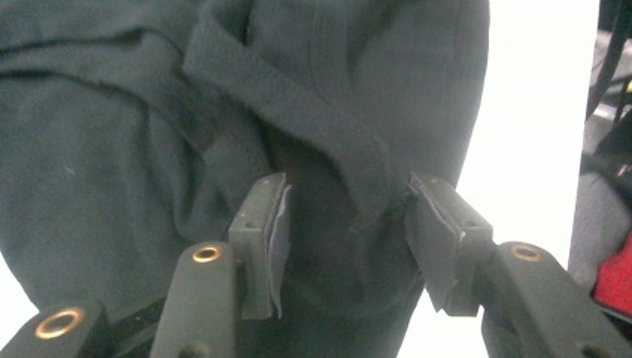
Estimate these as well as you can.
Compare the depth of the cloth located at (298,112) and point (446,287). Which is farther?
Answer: the cloth located at (298,112)
